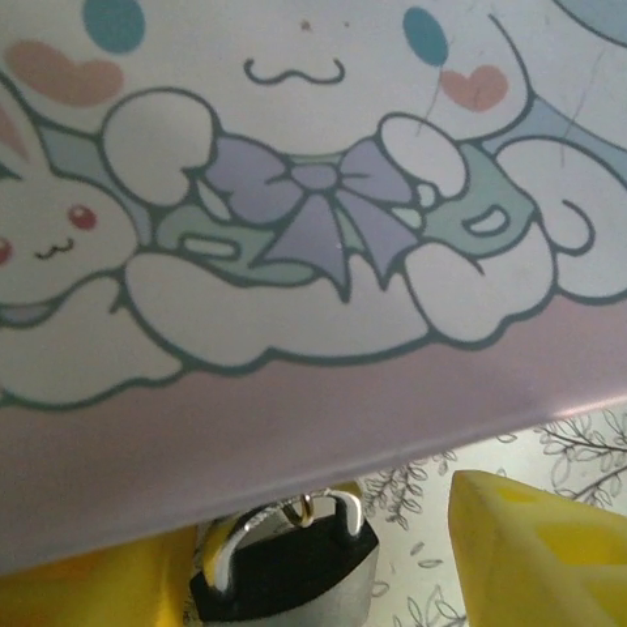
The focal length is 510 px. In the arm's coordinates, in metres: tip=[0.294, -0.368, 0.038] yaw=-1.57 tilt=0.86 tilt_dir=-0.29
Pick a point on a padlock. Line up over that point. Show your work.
Padlock: pixel (306, 575)
Going straight down, the gripper lands at: (322, 500)
Offset right in the picture ~ -0.003 m
Offset up in the picture ~ -0.013 m
Picture right, in the arm's axes = (cos(yaw), sin(yaw)) = (cos(-1.57), sin(-1.57)) = (0.001, -1.000)
Picture up, in the arm's axes = (-sin(yaw), cos(yaw)) = (1.000, 0.001)
Move = offset right * picture right + offset up * picture up = -0.003 * (0.001, -1.000) + (-0.013) * (1.000, 0.001) = (-0.013, 0.003) m
New position = tip + move = (0.294, -0.368) + (-0.013, 0.003) = (0.281, -0.365) m
Length of the move = sqrt((-0.013)**2 + 0.003**2) = 0.013 m
Lined up to begin with (within 0.02 m)? 0.013 < 0.02, so yes
